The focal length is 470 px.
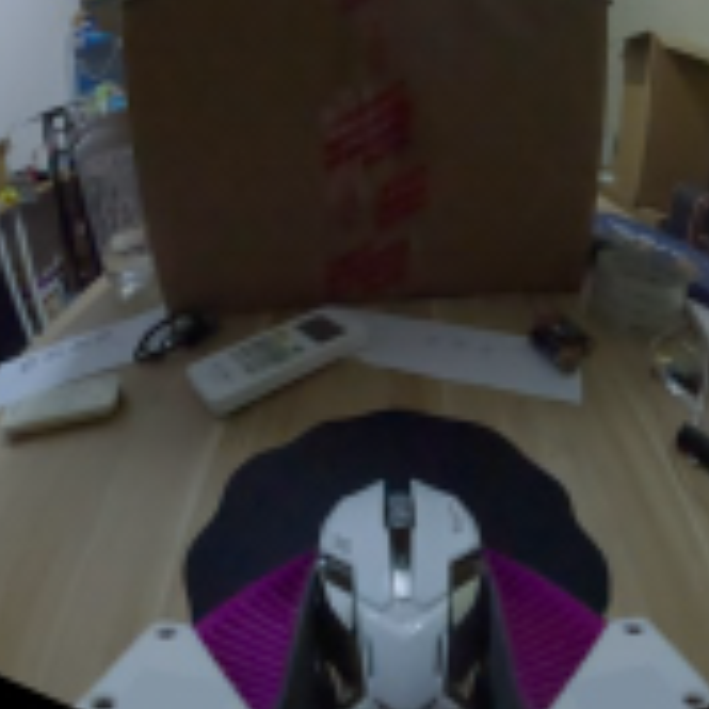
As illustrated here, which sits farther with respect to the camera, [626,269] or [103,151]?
[103,151]

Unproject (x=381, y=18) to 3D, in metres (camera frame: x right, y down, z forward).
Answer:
(0.015, -0.259, 0.288)

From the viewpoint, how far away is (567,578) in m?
0.183

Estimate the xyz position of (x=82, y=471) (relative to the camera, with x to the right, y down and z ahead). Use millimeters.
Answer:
(-185, 76, 268)

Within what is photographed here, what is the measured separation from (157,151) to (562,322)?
1.211 ft

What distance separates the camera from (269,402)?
31.9cm

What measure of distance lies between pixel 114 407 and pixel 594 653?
0.334 m

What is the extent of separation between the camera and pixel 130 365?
374 millimetres

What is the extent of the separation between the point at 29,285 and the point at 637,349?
8.294 feet

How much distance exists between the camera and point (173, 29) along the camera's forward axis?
0.283 metres

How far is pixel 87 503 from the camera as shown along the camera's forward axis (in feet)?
0.801

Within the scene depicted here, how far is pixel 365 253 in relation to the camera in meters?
0.401

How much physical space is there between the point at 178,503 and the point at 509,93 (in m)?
0.381

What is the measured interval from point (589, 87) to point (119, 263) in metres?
0.526

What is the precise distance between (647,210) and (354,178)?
188.1cm

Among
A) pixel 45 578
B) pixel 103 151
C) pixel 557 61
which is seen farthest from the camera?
pixel 103 151

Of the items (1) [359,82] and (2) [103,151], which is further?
(2) [103,151]

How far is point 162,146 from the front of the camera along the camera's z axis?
33.8cm

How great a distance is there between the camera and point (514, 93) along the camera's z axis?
0.321 metres

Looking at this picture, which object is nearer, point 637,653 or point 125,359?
point 637,653

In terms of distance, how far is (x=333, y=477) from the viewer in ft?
0.833

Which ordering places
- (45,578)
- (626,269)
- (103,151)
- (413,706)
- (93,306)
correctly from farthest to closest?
(93,306) > (103,151) > (626,269) > (45,578) > (413,706)

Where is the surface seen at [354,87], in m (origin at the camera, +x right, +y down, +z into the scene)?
(-0.004, -0.208, 0.321)
